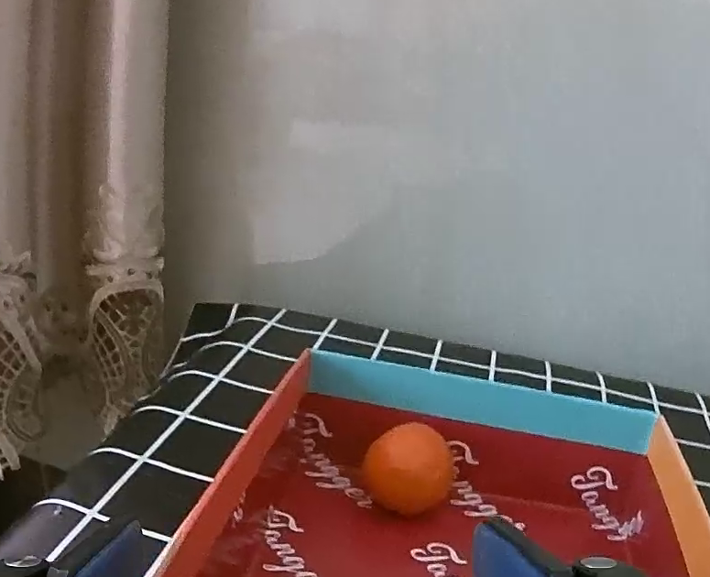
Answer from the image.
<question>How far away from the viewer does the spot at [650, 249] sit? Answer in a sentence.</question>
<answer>Relative to the camera, the spot at [650, 249] sits at a depth of 468 mm.</answer>
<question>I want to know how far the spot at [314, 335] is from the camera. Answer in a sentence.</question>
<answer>The z-distance from the camera to the spot at [314, 335] is 471 mm.</answer>
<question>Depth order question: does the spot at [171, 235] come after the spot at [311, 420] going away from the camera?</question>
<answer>yes</answer>
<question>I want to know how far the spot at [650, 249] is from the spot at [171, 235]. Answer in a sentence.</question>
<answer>The distance of the spot at [650, 249] from the spot at [171, 235] is about 378 mm.</answer>
